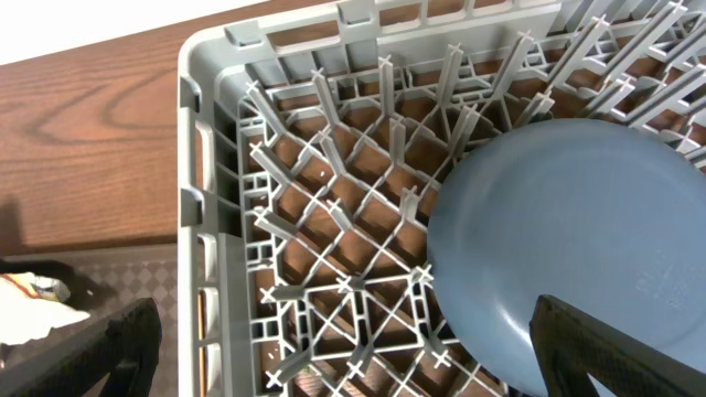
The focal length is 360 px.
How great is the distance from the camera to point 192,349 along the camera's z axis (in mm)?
229

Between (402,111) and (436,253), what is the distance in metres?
0.162

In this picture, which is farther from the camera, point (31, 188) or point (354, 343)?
point (31, 188)

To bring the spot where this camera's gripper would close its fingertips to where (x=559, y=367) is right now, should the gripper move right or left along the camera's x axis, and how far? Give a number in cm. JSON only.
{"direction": "right", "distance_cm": 4.8}

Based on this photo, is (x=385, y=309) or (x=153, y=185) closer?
(x=385, y=309)

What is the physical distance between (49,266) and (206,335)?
8.87 inches

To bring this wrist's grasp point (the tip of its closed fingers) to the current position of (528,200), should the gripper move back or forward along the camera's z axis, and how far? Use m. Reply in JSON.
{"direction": "forward", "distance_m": 0.130}

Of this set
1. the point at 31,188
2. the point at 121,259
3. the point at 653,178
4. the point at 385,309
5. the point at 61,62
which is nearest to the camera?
the point at 653,178

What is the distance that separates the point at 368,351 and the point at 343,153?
6.98 inches

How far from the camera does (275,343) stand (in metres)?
0.309

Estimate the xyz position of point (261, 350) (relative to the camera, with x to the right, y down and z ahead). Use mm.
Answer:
(-76, 134, 311)

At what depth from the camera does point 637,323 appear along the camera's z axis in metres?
0.200

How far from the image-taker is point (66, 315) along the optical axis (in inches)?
12.37

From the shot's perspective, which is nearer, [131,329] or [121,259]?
[131,329]

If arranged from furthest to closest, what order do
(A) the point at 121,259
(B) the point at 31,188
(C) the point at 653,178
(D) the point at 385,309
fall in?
(B) the point at 31,188 > (A) the point at 121,259 > (D) the point at 385,309 > (C) the point at 653,178

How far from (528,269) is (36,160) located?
1.654 ft

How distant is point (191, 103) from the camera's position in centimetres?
28.8

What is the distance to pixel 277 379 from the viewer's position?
0.229 m

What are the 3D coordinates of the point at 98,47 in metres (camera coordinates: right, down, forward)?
(-0.304, -0.181, 0.429)

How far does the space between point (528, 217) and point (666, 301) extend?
0.277ft

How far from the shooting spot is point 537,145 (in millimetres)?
235

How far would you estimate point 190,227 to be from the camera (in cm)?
25.1

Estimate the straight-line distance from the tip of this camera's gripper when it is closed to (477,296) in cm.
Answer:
15.3

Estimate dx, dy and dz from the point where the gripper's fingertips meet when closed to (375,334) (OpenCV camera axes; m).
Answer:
(0.022, 0.079, 0.201)

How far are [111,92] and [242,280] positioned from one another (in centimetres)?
28.4

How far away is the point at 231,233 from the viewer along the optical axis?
0.314 metres

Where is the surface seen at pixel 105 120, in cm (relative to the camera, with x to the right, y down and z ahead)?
(-27.6, -8.6, 40.2)
